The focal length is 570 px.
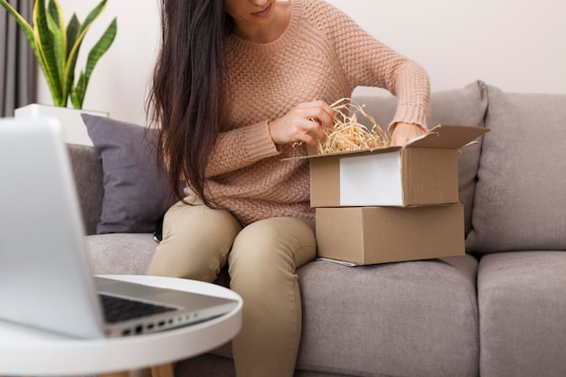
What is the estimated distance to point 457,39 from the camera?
1.92m

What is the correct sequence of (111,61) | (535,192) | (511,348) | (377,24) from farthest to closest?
1. (111,61)
2. (377,24)
3. (535,192)
4. (511,348)

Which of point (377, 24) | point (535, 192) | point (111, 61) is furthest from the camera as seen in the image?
point (111, 61)

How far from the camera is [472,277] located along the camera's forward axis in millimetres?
1203

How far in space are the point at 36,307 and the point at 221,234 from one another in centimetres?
63

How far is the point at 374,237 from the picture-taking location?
43.4 inches

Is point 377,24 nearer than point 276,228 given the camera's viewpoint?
No

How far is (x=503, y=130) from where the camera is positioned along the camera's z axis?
1.56 m

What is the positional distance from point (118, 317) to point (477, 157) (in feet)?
4.10

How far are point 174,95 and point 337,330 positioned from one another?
62 cm

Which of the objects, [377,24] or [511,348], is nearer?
[511,348]

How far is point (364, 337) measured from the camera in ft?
3.54

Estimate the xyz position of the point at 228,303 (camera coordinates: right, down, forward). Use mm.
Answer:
(-64, 134, 669)

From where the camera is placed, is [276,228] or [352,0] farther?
[352,0]

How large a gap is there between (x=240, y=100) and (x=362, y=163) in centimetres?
38

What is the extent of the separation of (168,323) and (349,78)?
38.9 inches

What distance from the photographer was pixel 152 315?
592mm

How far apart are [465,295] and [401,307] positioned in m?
0.12

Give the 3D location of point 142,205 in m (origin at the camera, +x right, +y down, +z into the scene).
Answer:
(-0.41, 0.05, 1.69)

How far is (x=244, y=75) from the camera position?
1380 mm

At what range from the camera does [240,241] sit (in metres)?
1.13

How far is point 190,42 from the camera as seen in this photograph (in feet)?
4.22

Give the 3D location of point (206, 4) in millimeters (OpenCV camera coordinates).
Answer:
(-168, -405, 1260)
